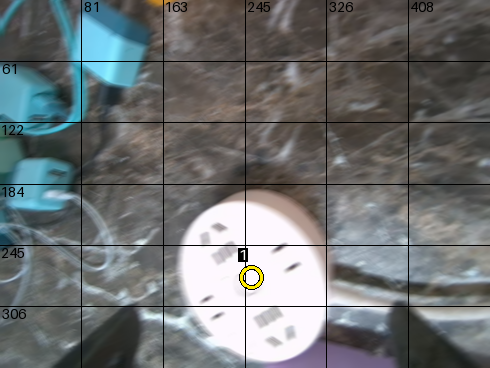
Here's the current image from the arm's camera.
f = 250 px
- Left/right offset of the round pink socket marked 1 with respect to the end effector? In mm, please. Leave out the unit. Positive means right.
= -7
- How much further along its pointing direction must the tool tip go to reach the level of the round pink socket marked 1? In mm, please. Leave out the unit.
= 50
